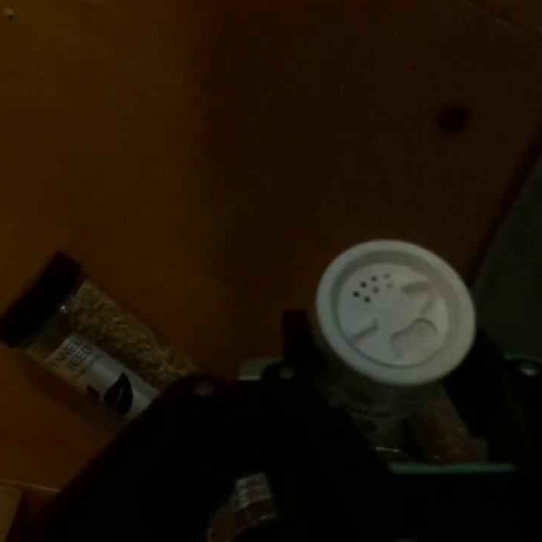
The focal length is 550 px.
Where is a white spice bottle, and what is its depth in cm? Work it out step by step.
Position in the image: (394, 317)
Opposite edges: (325, 269), (438, 380)
Span in pixels = √((438 - 325)² + (380 - 269)²) = 158 px
Real span ≈ 3.9 cm
Depth = focal length × real span / span in pixels = 550 × 3.9 / 158 = 13.6 cm
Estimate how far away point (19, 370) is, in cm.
27.4
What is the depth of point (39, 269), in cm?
25.3
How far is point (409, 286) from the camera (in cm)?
14.6
